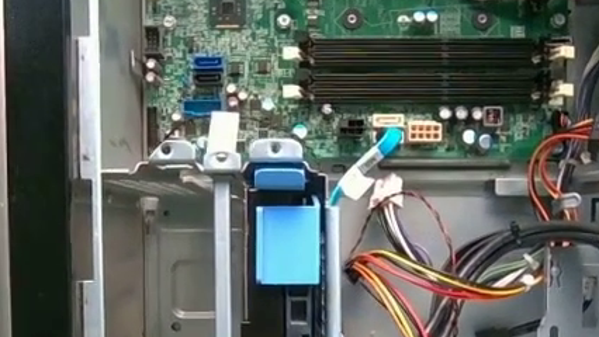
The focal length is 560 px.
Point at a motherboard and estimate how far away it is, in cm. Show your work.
Pixel: (328, 24)
Edges: (145, 33), (567, 33)
Apparent size = 567 − 145 = 422 px
Real size ≈ 24.0 cm
Distance from the camera = focal length × real size / apparent size = 560 × 24.0 / 422 = 31.8 cm
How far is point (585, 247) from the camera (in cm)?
27.9
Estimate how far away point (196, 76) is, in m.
0.31
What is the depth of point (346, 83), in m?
0.31
